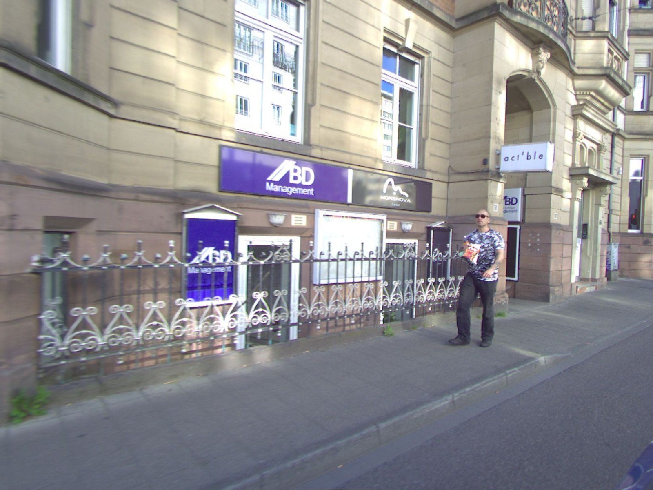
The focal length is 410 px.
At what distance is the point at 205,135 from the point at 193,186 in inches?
24.2

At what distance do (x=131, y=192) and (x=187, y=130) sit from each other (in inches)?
39.2

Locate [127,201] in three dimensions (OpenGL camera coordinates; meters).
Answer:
(-2.07, 0.44, -4.29)

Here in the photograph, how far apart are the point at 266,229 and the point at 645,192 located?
17086mm

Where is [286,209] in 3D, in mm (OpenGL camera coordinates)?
(-553, 480, -5692)

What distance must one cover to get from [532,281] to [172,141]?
28.6 feet

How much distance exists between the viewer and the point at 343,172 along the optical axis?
6.37m

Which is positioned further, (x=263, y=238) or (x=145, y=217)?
(x=263, y=238)

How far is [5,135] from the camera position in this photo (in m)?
3.01

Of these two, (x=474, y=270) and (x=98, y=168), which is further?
(x=474, y=270)

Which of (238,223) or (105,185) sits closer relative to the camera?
(105,185)

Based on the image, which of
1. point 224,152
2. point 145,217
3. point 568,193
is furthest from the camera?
point 568,193

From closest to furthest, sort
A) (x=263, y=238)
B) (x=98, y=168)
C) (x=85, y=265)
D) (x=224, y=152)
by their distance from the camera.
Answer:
(x=85, y=265) → (x=98, y=168) → (x=224, y=152) → (x=263, y=238)

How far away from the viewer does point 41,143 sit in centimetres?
334

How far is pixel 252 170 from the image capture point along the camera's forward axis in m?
5.35

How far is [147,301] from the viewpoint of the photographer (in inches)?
175

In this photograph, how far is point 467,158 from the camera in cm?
794

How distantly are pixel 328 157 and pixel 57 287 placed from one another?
3.82m

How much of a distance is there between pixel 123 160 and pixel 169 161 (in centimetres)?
48

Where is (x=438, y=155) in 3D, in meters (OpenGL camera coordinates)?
(2.24, 1.72, -7.97)

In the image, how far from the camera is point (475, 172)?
7759 millimetres

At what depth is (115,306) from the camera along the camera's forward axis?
422 cm

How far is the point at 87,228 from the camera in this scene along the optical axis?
3875mm
